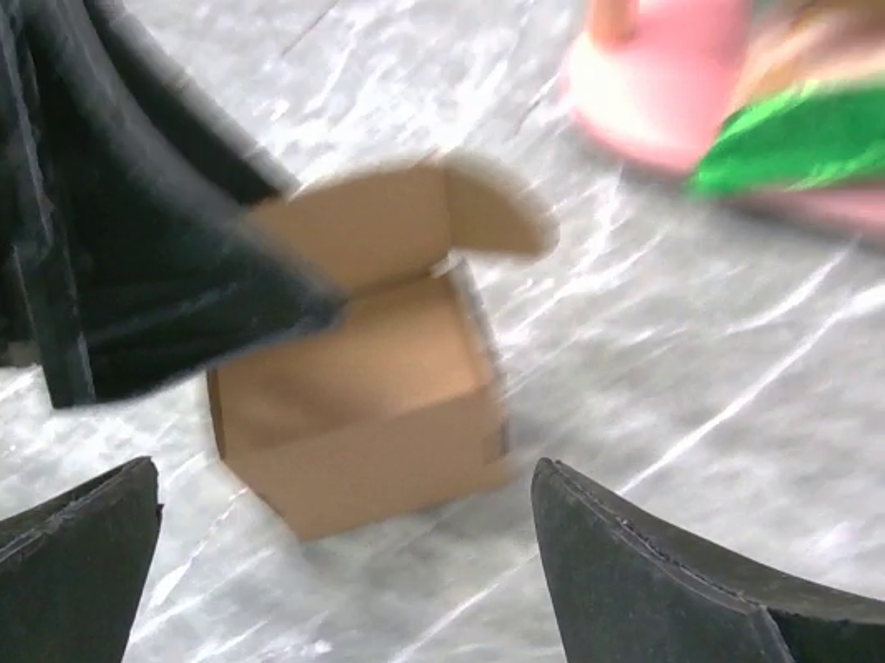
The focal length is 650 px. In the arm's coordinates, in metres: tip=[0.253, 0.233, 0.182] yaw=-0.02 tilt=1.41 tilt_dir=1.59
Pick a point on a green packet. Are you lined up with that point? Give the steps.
Green packet: at (806, 123)
Going straight down, the gripper lands at: (445, 625)
Offset right in the image ≈ 0.196 m
Offset up in the image ≈ 0.213 m
Image right, in the arm's axes = (cos(yaw), sin(yaw)) = (cos(-0.02), sin(-0.02)) = (1.000, -0.020)
Image up, in the arm's axes = (-sin(yaw), cos(yaw)) = (0.020, 1.000)
Move = offset right × image right + offset up × image up = 0.196 × (1.000, -0.020) + 0.213 × (0.020, 1.000) = (0.200, 0.209) m
Goal = tip + move = (0.253, 0.233) + (0.200, 0.209) = (0.453, 0.442) m
Length of the move = √(0.200² + 0.209²) = 0.289 m
Lined up (within 0.02 m)? 0.289 ≥ 0.02, so no
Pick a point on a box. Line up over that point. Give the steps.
Box: at (367, 421)
Going straight down, the gripper lands at: (445, 625)
Offset right in the image ≈ -0.013 m
Offset up in the image ≈ 0.055 m
Image right, in the arm's axes = (cos(yaw), sin(yaw)) = (cos(-0.02), sin(-0.02)) = (1.000, -0.020)
Image up, in the arm's axes = (-sin(yaw), cos(yaw)) = (0.020, 1.000)
Move = offset right × image right + offset up × image up = -0.013 × (1.000, -0.020) + 0.055 × (0.020, 1.000) = (-0.012, 0.055) m
Goal = tip + move = (0.253, 0.233) + (-0.012, 0.055) = (0.241, 0.288) m
Length of the move = √((-0.012)² + 0.055²) = 0.056 m
Lined up to begin with (within 0.02 m)? 0.056 ≥ 0.02, so no
